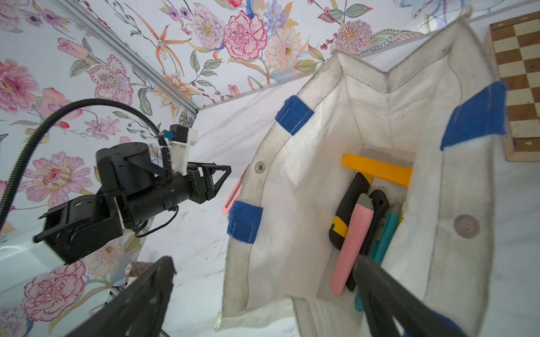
[request] sideways move needed to align with the open pouch at [292, 181]? Use centimetres. Number only. Positive means right.
[reply] 3.8
[request] How much more must the gripper move forward for its fingers to be level with the open pouch at [292, 181]? Use centimetres. Number only.
[reply] 16.7
